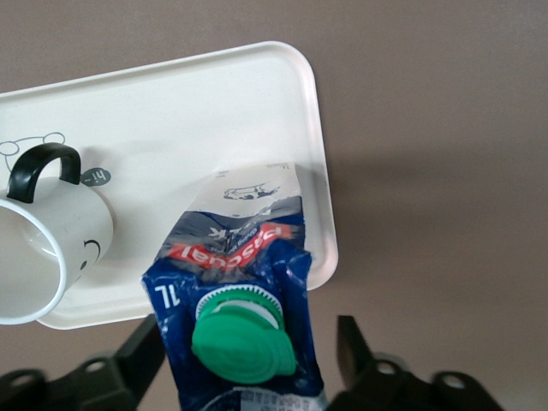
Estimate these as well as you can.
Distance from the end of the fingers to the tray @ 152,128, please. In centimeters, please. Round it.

20 cm.

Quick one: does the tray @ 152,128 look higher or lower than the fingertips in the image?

Higher.

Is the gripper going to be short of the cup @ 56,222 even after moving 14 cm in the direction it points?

No.

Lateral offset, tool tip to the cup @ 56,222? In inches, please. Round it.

6 in to the left.

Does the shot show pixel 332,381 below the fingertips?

Yes.

